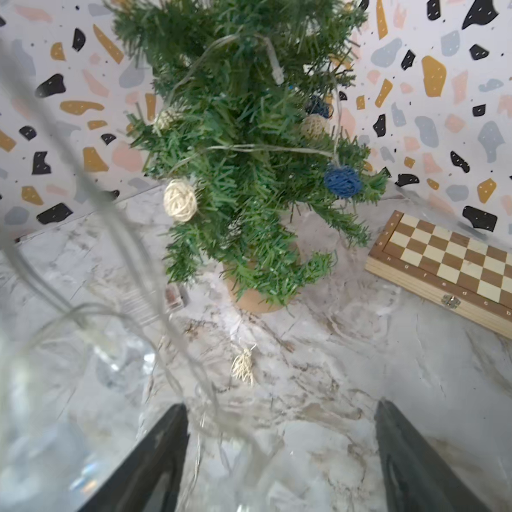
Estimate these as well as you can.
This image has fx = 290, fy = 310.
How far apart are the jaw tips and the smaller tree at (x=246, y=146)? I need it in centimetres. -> The gap is 16.8 cm.
